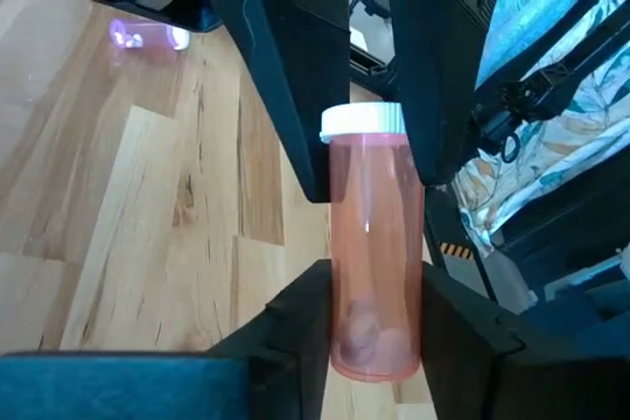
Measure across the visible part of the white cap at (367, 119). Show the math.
Physical size ≈ 1.9 cm
Edge pixels: (322, 125), (402, 115)
Size in pixels = √((402 - 322)² + (125 - 115)²) = 81 px
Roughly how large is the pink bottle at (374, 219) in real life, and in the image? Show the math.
Physical size ≈ 6.4 cm
Edge pixels: (369, 102), (382, 381)
Size in pixels = √((382 - 369)² + (381 - 102)²) = 279 px
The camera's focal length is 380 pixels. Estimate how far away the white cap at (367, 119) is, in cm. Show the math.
Distance = focal length × physical size / size in pixels = 380 × 1.9 / 81 = 8.9 cm
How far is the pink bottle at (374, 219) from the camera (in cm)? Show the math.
Distance = focal length × physical size / size in pixels = 380 × 6.4 / 279 = 8.7 cm
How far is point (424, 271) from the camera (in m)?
0.10
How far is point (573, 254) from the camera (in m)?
1.92
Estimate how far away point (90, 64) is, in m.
0.30
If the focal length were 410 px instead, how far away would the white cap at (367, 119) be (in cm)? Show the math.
Distance = focal length × physical size / size in pixels = 410 × 1.9 / 81 = 9.6 cm
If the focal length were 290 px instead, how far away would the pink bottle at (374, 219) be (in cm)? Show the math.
Distance = focal length × physical size / size in pixels = 290 × 6.4 / 279 = 6.7 cm
